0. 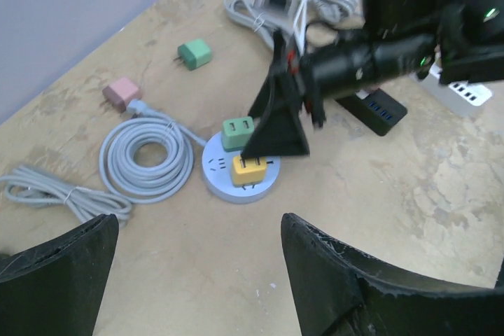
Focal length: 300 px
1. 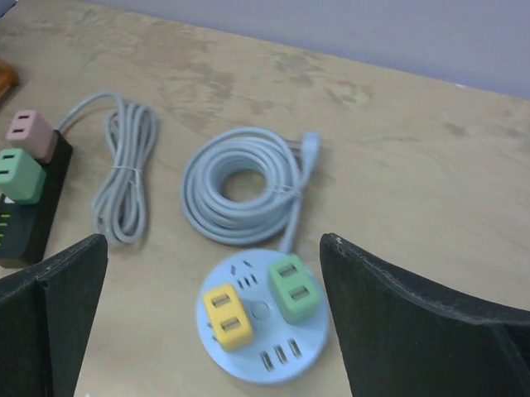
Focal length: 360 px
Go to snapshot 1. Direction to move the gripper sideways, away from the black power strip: right.
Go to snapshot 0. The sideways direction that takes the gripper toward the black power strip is right.
